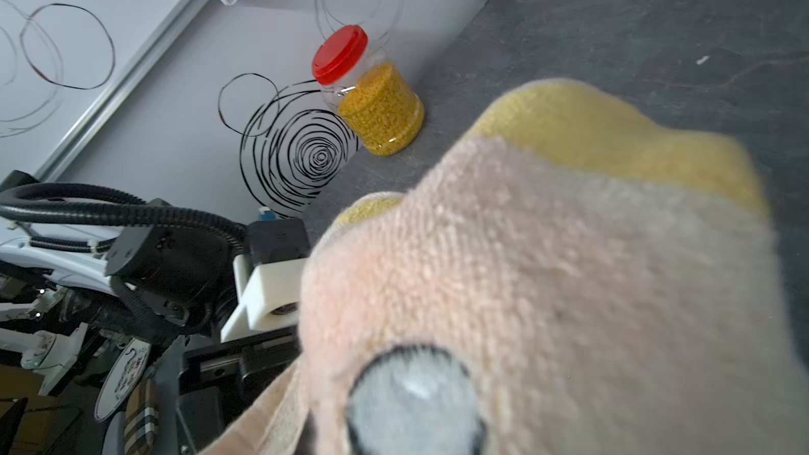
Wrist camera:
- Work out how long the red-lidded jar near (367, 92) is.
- about 21.9 centimetres
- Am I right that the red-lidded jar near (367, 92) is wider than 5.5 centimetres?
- yes
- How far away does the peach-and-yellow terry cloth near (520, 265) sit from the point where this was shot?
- about 5.3 centimetres
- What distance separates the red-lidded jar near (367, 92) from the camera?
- about 58.4 centimetres
